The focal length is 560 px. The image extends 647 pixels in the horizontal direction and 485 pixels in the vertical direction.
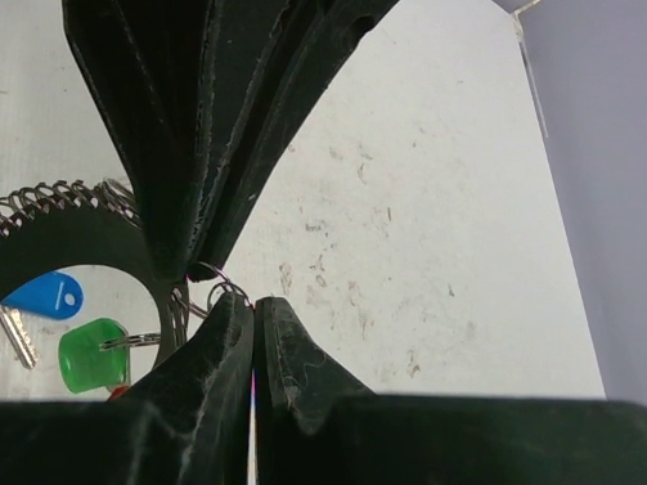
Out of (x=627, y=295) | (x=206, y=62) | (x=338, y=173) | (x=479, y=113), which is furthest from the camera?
(x=627, y=295)

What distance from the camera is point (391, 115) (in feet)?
1.722

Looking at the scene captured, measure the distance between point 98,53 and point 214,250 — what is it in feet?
0.194

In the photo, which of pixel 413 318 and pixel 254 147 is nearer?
pixel 254 147

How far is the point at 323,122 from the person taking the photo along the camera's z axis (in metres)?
0.448

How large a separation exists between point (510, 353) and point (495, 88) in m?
0.347

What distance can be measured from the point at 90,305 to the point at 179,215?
0.156 meters

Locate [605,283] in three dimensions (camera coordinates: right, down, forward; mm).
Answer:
(343, 51, 723)

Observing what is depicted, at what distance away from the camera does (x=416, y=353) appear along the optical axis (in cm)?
44.1

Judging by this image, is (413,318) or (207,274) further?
(413,318)

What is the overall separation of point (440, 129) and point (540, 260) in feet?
0.648

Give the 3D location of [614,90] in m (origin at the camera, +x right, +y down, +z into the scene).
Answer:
(0.373, -0.197, 0.760)

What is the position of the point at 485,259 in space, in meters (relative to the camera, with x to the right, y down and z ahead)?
(0.156, 0.016, 0.565)

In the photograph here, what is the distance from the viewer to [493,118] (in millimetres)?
686

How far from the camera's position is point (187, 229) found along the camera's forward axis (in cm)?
13.8

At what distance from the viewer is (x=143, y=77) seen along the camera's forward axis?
0.133m

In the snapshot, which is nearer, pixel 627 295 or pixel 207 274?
pixel 207 274

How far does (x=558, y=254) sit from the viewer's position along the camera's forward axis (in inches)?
27.40

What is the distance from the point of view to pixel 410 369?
0.431 metres

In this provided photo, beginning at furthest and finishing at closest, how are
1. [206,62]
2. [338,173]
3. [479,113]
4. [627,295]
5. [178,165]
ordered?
[627,295], [479,113], [338,173], [178,165], [206,62]

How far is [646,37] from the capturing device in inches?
29.23

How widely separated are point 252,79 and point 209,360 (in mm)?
62

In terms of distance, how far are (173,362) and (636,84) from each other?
802 mm
